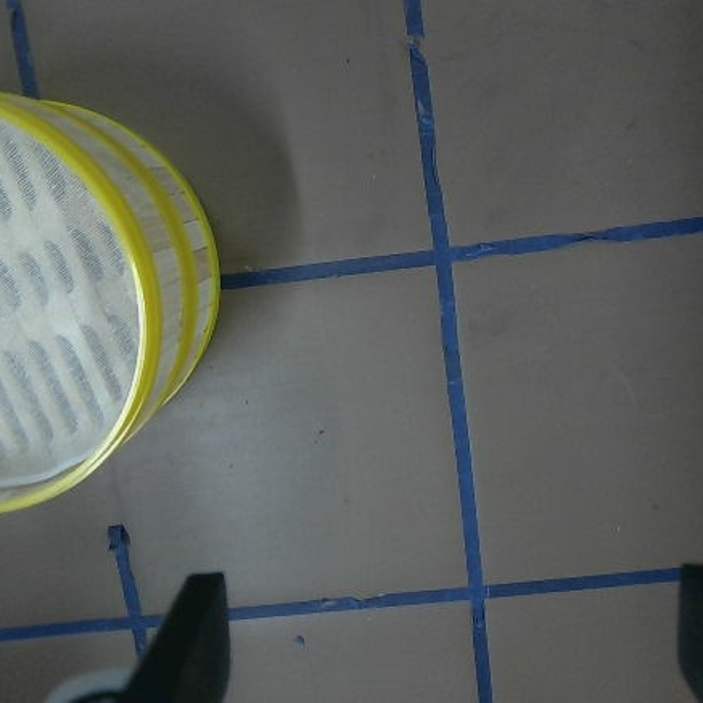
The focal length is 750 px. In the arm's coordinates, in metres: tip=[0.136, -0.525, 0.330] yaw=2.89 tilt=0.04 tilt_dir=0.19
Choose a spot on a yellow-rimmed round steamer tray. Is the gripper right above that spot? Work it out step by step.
Yellow-rimmed round steamer tray: pixel (47, 304)
Spot straight below the gripper: (429, 340)
Error right in the image ≈ -0.208 m
Error up in the image ≈ 0.037 m
Image right, in the arm's axes = (cos(yaw), sin(yaw)) = (cos(2.89), sin(2.89)) = (-0.969, 0.249)
Image up, in the arm's axes = (-sin(yaw), cos(yaw)) = (-0.249, -0.969)
Move = error right * image right + error up * image up = -0.208 * (-0.969, 0.249) + 0.037 * (-0.249, -0.969) = (0.192, -0.088) m
New position = tip + move = (0.136, -0.525) + (0.192, -0.088) = (0.328, -0.613) m
Length of the move = sqrt(0.192^2 + (-0.088)^2) = 0.211 m
Lined up (within 0.02 m)? 0.211 >= 0.02, so no
